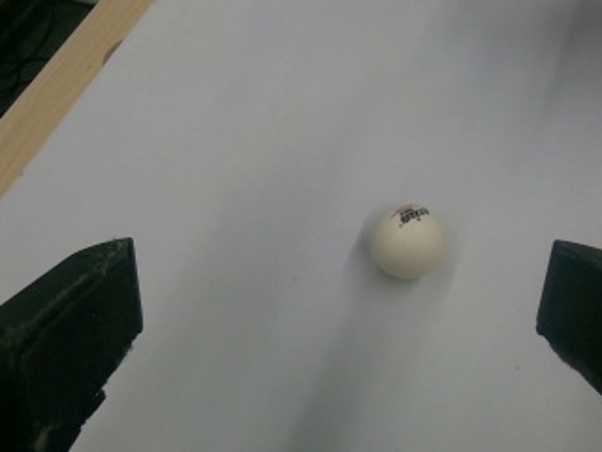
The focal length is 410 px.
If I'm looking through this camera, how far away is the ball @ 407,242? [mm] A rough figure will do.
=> 206 mm.
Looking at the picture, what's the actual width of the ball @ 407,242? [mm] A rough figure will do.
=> 39 mm.
